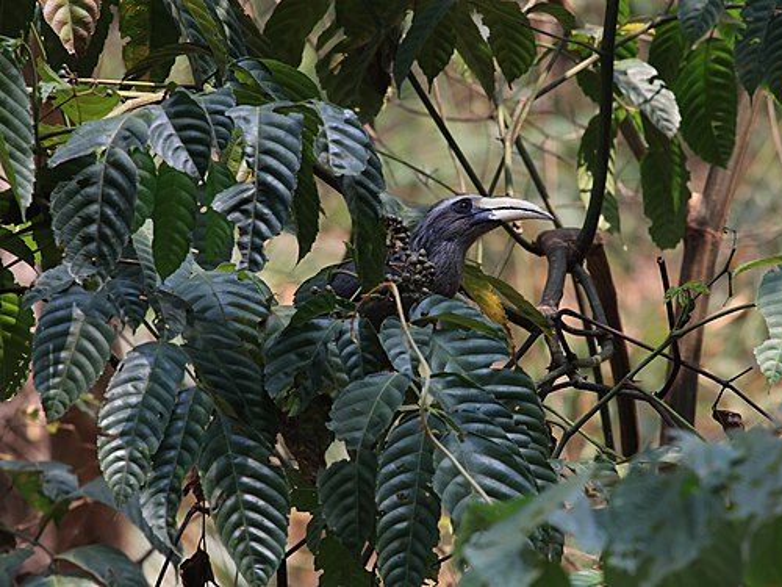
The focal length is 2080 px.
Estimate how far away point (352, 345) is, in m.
2.065
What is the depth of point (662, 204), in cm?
294.9
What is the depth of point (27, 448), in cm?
333.9
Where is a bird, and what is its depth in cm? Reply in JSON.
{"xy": [435, 248], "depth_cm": 258.9}
